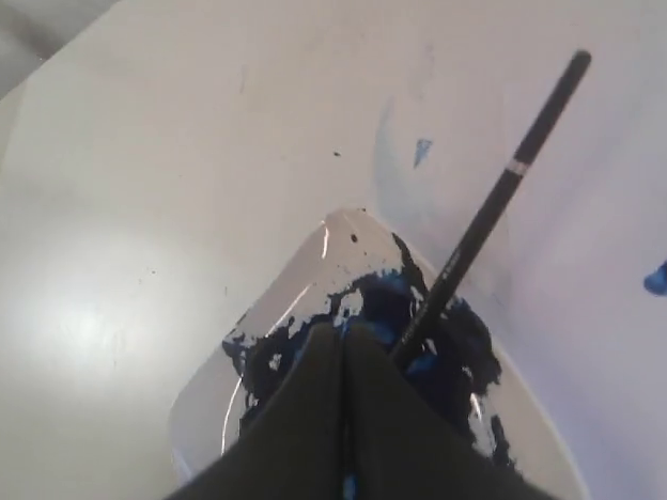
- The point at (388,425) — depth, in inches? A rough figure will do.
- 3 in
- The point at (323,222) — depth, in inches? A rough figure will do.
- 14 in
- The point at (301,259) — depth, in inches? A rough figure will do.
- 14 in
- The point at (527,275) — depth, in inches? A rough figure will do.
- 11 in
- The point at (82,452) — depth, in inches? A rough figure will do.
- 19 in
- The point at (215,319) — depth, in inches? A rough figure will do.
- 17 in
